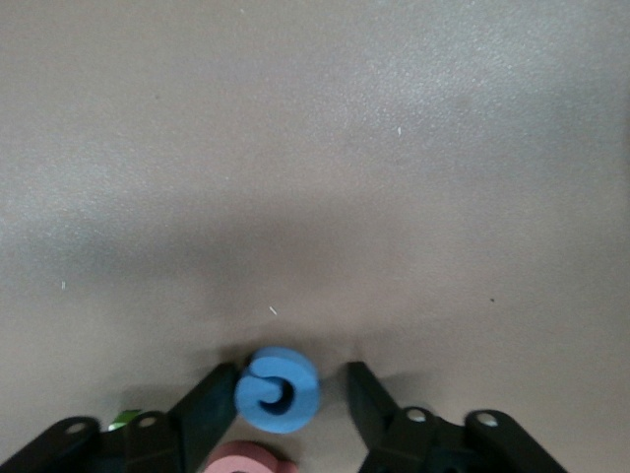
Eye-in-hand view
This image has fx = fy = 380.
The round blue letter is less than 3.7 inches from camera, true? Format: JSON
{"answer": false}
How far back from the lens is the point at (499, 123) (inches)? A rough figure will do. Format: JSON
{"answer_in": 5}
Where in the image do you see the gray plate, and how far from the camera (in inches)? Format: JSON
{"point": null, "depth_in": null}
